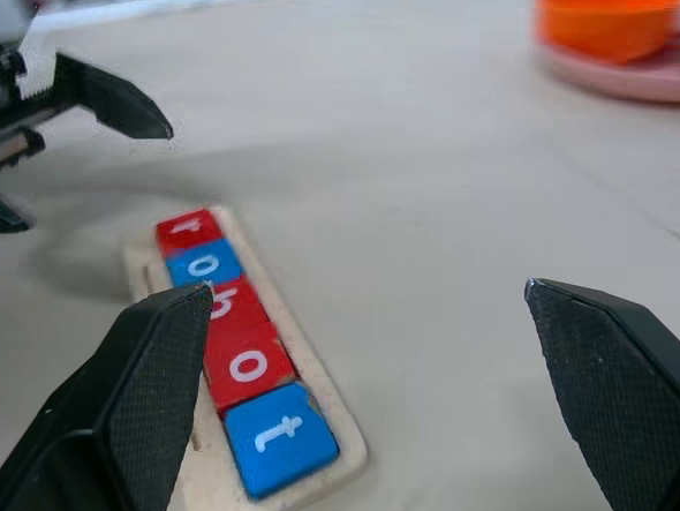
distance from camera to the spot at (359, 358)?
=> About 181 mm
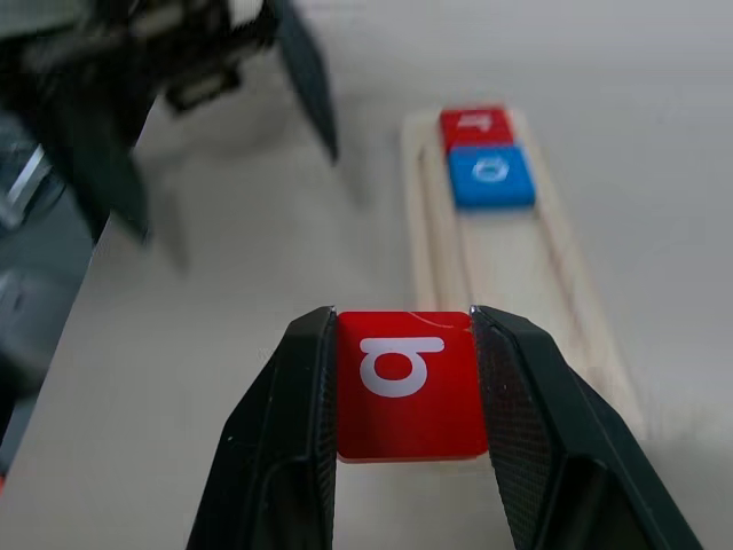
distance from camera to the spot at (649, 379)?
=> About 132 mm
